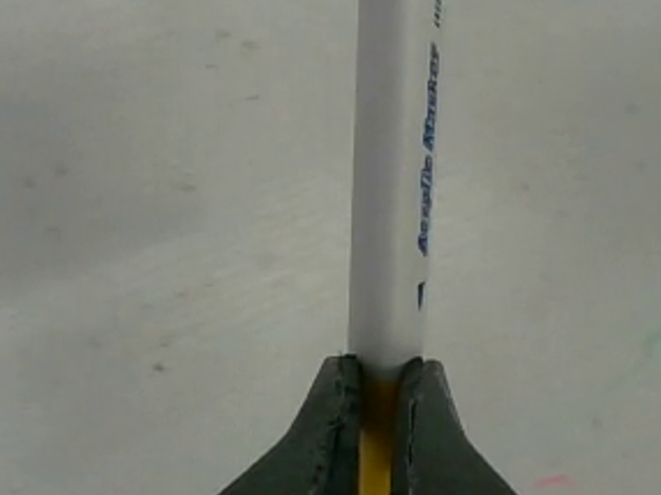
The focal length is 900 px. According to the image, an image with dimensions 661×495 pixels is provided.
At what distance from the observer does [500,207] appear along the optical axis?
271mm

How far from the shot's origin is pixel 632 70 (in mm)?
274

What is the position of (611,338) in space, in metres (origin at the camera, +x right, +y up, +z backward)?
(0.094, -0.031, -0.294)

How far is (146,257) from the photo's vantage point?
0.803ft

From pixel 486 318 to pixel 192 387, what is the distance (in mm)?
90

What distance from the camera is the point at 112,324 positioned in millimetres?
246

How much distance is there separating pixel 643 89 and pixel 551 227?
0.054 m

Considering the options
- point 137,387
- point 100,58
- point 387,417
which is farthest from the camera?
point 137,387

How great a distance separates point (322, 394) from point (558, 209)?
17.0 cm

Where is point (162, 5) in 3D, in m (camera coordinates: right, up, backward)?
(-0.041, 0.061, -0.232)

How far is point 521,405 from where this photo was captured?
0.289 metres

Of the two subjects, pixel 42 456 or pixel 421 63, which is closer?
pixel 421 63

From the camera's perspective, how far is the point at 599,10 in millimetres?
267

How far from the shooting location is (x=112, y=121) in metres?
0.235

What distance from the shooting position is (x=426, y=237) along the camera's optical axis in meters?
0.136

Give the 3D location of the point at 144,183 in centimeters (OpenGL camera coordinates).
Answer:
(-4.7, 1.7, -24.0)

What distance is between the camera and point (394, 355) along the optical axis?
0.448 ft

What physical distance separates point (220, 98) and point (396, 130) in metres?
0.122

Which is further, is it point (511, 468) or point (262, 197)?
point (511, 468)

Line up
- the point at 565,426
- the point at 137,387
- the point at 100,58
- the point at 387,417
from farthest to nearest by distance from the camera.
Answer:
the point at 565,426 → the point at 137,387 → the point at 100,58 → the point at 387,417

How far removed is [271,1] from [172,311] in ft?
0.284

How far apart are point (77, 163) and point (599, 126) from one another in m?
0.154
